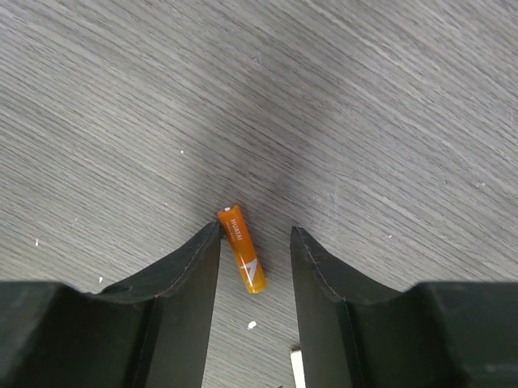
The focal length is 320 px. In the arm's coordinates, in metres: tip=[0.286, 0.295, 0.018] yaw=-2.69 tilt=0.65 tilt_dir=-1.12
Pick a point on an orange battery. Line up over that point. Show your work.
Orange battery: at (231, 217)
Where the gripper would land: (254, 231)
Offset right in the picture ≈ -0.010 m
Offset up in the picture ≈ 0.008 m
Picture right, in the arm's axes = (cos(yaw), sin(yaw)) = (cos(-2.69), sin(-2.69)) = (-0.900, -0.436)
Picture up, in the arm's axes = (-sin(yaw), cos(yaw)) = (0.436, -0.900)
Move = offset right × picture right + offset up × picture up = -0.010 × (-0.900, -0.436) + 0.008 × (0.436, -0.900) = (0.012, -0.003) m
Target = tip + move = (0.286, 0.295) + (0.012, -0.003) = (0.298, 0.292) m
Distance to move = √(0.012² + (-0.003)²) = 0.012 m
Lined up to begin with (within 0.02 m)? 0.012 < 0.02, so yes
